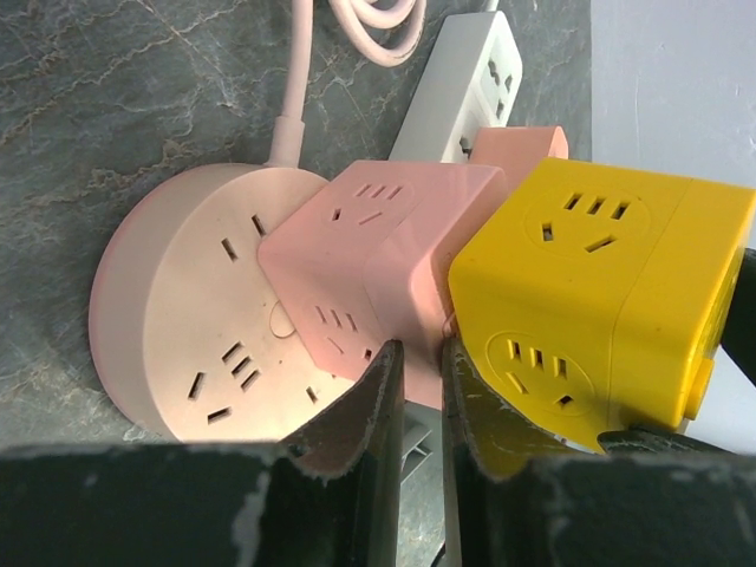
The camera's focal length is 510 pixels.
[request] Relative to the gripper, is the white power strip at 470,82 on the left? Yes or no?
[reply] No
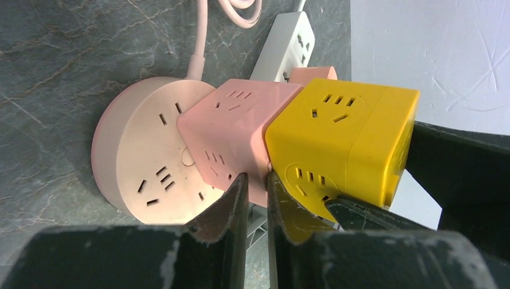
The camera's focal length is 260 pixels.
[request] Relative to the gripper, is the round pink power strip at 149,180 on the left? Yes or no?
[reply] Yes
